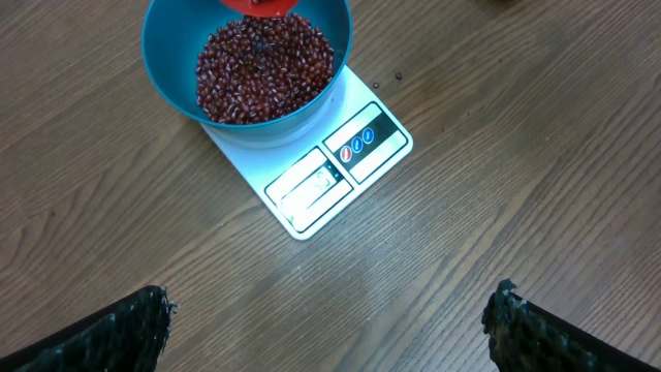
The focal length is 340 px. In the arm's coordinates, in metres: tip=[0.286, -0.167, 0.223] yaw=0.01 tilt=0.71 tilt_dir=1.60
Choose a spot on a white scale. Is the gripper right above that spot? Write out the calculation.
White scale: pixel (308, 166)
Where the gripper would land: (334, 282)
Offset right in the picture ≈ -0.025 m
Offset up in the picture ≈ 0.109 m
Picture right, in the arm's axes = (cos(yaw), sin(yaw)) = (cos(0.01), sin(0.01)) = (1.000, 0.010)
Picture up, in the arm's axes = (-sin(yaw), cos(yaw)) = (-0.010, 1.000)
Move = offset right × picture right + offset up × picture up = -0.025 × (1.000, 0.010) + 0.109 × (-0.010, 1.000) = (-0.026, 0.109) m
Target = tip + move = (0.286, -0.167) + (-0.026, 0.109) = (0.260, -0.058) m
Distance to move = √((-0.026)² + 0.109²) = 0.112 m
Lined up (within 0.02 m)? 0.112 ≥ 0.02, so no
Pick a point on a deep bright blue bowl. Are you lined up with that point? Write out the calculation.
Deep bright blue bowl: pixel (182, 21)
Where the gripper would land: (334, 282)
Offset right in the picture ≈ -0.137 m
Offset up in the picture ≈ 0.227 m
Picture right, in the arm's axes = (cos(yaw), sin(yaw)) = (cos(0.01), sin(0.01)) = (1.000, 0.010)
Picture up, in the arm's axes = (-sin(yaw), cos(yaw)) = (-0.010, 1.000)
Move = offset right × picture right + offset up × picture up = -0.137 × (1.000, 0.010) + 0.227 × (-0.010, 1.000) = (-0.139, 0.226) m
Target = tip + move = (0.286, -0.167) + (-0.139, 0.226) = (0.147, 0.059) m
Distance to move = √((-0.139)² + 0.226²) = 0.265 m
Lined up (within 0.02 m)? 0.265 ≥ 0.02, so no
